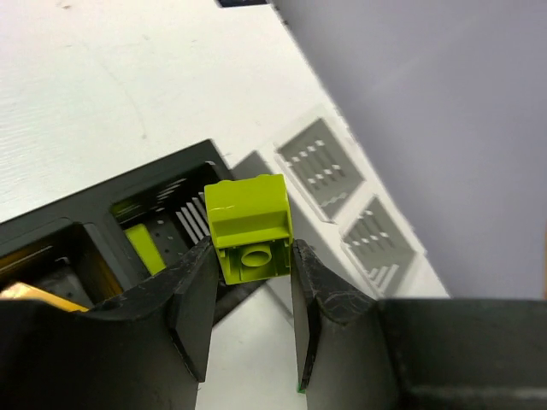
<question>Quick one: depth of the spot at (108,49) in centimetres?</question>
<answer>35.8 cm</answer>
<question>Estimate the extra distance from the camera to the spot at (26,145) compared with the spot at (102,283). (Unit: centimetres)</question>
<answer>8.2 cm</answer>
<question>Does the gap between the lens and the spot at (47,142) exceed 70 cm?</question>
<answer>No</answer>
<question>Depth of the spot at (45,136) from the viewer in centimetres?</question>
<answer>29.9 cm</answer>
<question>In terms of distance from the camera, by what margin does the spot at (133,140) exceed the spot at (285,166) in centimetres?</question>
<answer>7.4 cm</answer>
<question>Kindly provide the distance between the spot at (285,166) and the spot at (108,49). (Unit: centimetres)</question>
<answer>24.7 cm</answer>
